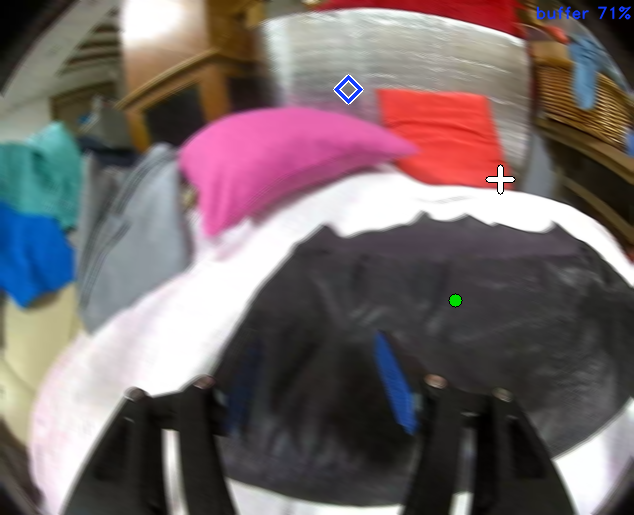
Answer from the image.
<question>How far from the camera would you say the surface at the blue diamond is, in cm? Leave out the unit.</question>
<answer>64.2</answer>
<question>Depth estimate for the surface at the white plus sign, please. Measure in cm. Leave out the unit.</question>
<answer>52.8</answer>
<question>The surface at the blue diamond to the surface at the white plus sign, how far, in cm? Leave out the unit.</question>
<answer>56.1</answer>
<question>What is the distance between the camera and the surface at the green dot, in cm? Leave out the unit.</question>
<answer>21.4</answer>
